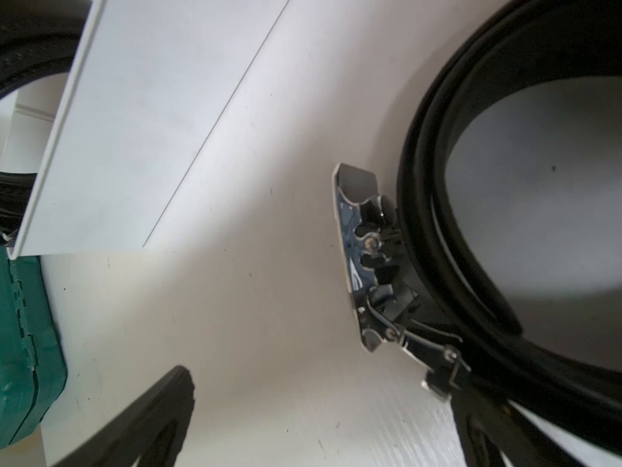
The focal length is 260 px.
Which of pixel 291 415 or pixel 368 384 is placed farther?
pixel 291 415

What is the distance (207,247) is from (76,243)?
93 millimetres

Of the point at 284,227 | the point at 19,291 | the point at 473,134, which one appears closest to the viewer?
the point at 473,134

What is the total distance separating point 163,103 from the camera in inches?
6.13

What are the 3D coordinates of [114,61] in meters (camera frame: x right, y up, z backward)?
(-0.094, 0.077, -0.128)

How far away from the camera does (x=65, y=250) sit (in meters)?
0.193

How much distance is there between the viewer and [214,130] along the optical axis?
0.185 meters

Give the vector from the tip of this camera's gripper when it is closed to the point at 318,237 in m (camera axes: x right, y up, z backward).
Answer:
(0.000, 0.048, -0.048)

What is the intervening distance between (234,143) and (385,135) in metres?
0.101

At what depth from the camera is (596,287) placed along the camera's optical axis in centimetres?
8.7

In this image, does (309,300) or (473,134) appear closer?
(473,134)

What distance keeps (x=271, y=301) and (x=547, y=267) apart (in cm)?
13.4

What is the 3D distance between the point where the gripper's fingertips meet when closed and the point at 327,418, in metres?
0.067

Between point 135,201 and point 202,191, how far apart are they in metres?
0.050

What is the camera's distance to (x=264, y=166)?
162 mm

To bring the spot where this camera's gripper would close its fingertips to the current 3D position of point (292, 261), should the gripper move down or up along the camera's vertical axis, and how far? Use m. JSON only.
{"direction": "up", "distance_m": 0.035}

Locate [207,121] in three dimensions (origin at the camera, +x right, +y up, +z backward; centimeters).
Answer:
(-7.0, 7.1, -17.9)

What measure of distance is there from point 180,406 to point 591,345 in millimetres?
144

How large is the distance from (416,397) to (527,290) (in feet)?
0.213

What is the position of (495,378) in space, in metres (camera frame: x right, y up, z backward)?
(0.058, -0.043, -0.080)

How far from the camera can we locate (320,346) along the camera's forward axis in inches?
5.71

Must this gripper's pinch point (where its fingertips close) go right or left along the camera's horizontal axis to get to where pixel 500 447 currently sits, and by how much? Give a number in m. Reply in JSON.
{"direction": "right", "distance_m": 0.046}

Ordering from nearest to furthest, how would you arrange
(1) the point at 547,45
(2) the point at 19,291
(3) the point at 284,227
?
(1) the point at 547,45 → (3) the point at 284,227 → (2) the point at 19,291

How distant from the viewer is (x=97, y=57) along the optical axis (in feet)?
0.406

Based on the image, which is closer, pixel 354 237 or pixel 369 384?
pixel 354 237

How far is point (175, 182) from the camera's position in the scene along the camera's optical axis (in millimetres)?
204

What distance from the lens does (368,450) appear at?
0.132 meters
